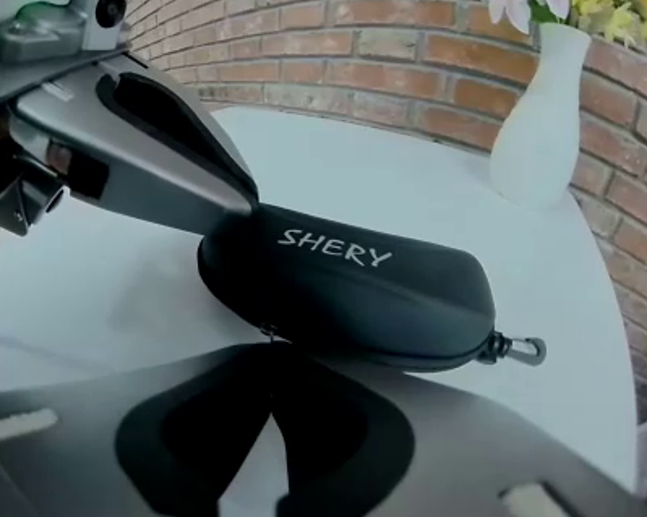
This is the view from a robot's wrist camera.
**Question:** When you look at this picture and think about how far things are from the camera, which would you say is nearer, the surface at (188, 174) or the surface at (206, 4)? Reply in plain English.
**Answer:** The surface at (188, 174) sits closer.

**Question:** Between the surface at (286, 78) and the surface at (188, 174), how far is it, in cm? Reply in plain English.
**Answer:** That's roughly 54.6 centimetres.

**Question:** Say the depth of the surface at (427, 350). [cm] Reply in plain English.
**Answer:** Roughly 11.7 centimetres from the viewpoint.

